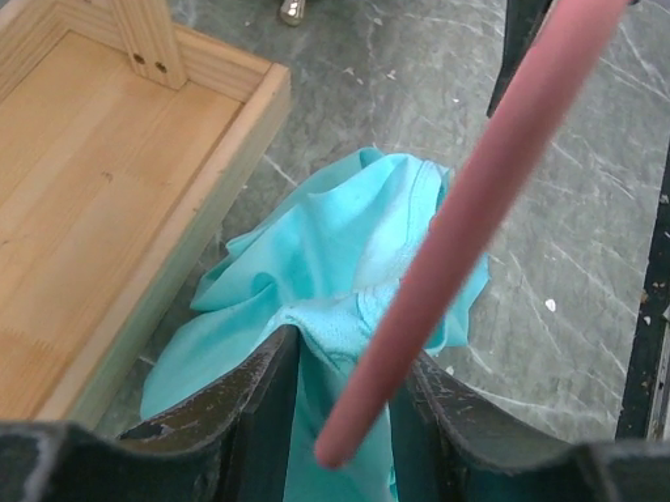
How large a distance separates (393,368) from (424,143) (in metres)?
0.386

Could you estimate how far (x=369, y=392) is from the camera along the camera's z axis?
0.122 meters

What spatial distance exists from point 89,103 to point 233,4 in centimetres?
18.2

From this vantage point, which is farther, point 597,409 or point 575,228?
point 575,228

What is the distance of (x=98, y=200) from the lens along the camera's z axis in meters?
0.416

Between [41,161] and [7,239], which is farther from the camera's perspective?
[41,161]

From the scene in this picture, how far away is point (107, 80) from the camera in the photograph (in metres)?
0.469

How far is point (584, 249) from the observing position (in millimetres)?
442

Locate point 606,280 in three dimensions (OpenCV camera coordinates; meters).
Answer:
(0.232, 0.025, 0.430)

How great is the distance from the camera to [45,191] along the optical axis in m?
0.415

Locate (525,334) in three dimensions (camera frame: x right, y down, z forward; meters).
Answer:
(0.152, 0.066, 0.402)

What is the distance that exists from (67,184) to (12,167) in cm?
4.8

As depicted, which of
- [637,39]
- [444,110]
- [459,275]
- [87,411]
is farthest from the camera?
[637,39]

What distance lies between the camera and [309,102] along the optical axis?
486 millimetres

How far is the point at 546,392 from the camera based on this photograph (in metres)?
0.383

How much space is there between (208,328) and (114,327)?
0.191ft

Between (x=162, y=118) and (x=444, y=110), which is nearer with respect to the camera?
(x=162, y=118)

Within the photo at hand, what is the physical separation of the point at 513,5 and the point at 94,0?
1.240ft

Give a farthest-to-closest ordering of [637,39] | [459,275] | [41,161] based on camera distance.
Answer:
[637,39]
[41,161]
[459,275]

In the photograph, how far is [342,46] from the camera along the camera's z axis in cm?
52.0

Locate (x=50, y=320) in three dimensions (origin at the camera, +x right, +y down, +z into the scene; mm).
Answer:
(-206, 51, 371)

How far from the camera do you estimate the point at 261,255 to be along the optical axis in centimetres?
34.0

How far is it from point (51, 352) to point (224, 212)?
163mm
